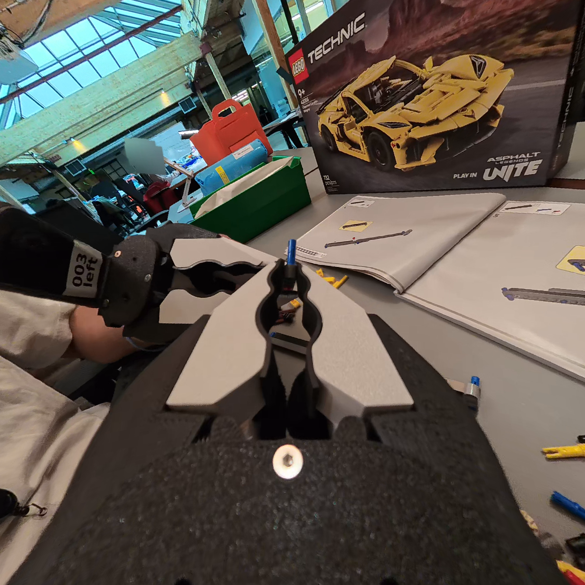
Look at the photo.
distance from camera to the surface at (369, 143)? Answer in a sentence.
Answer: The surface at (369, 143) appears at a camera distance of 42.4 cm.
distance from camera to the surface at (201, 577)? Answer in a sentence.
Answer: The surface at (201, 577) appears at a camera distance of 3.7 cm.
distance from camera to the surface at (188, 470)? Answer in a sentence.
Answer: The surface at (188, 470) appears at a camera distance of 4.8 cm.
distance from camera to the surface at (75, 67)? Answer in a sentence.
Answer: The surface at (75, 67) appears at a camera distance of 472.8 cm.
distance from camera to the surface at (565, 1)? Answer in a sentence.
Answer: The surface at (565, 1) appears at a camera distance of 21.1 cm.
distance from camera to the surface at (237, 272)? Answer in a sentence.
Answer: The surface at (237, 272) appears at a camera distance of 17.8 cm.
